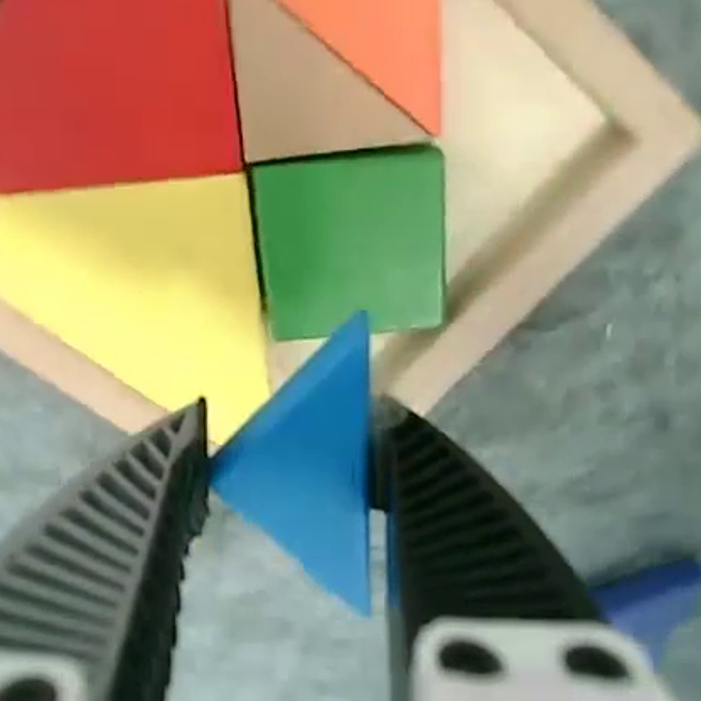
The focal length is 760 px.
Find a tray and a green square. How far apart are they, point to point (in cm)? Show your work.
Tray: at (641, 149), depth ≈ 13.5 cm
Green square: at (354, 240), depth ≈ 13.5 cm
Offset across the image ≈ 5.2 cm
Depth offset = 13.5 − 13.5 = 0.0 cm
Straight-line distance = √(offset across the image² + depth offset²) = √(5.2² + 0.0²) = 5.2 cm
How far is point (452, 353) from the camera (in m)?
0.150
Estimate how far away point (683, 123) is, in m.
0.133
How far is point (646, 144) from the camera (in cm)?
13.4
